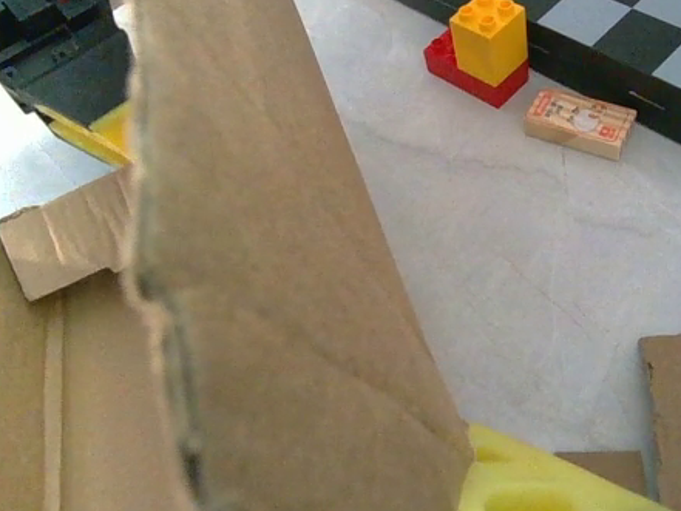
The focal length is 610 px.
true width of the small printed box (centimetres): 3.2
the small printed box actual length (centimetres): 6.1
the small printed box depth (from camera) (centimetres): 35.3
